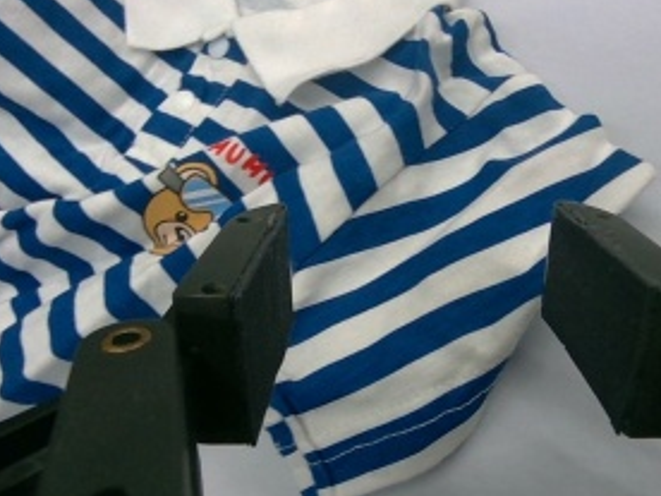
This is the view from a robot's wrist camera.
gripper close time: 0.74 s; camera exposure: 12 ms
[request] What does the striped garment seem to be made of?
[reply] Soft knit fabric, perhaps cotton
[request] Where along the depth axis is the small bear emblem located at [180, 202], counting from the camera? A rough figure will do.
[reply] Roughly 16 cm.
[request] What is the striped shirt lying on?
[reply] A plain, pale surface
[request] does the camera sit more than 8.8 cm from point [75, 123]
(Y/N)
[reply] Y
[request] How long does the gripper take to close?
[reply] The gripper takes 0.74 s to close.
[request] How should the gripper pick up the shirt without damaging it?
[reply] Pinch a fabric fold gently
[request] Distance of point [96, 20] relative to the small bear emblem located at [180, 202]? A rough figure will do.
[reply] ~9 cm
